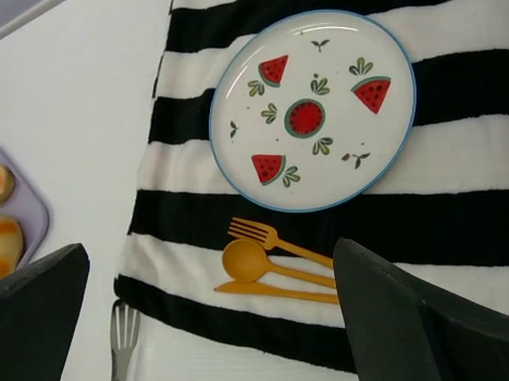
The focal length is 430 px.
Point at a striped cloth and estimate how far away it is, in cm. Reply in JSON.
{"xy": [442, 215], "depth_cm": 35.3}
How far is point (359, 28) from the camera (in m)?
0.415
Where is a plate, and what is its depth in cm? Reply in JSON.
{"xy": [313, 106], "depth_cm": 42.6}
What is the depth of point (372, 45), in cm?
40.7
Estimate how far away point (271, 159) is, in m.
0.435
